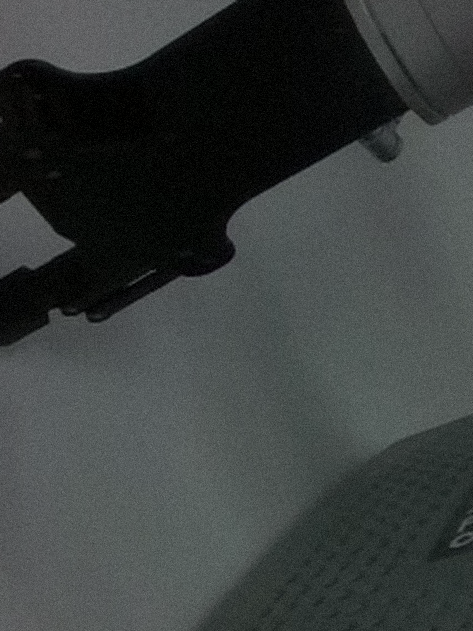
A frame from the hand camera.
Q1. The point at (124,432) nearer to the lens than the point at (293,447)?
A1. Yes.

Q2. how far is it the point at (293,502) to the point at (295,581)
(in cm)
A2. 8.3 centimeters.

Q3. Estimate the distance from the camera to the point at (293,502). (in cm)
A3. 50.9 centimeters.

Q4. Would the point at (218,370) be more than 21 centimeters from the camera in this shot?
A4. Yes.

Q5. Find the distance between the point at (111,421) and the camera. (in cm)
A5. 44.6 centimeters.

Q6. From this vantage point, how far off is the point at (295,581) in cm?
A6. 42.7 centimeters.

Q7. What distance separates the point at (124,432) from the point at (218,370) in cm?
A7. 6.3 centimeters.

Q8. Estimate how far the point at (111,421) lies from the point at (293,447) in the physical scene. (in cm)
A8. 10.1 centimeters.

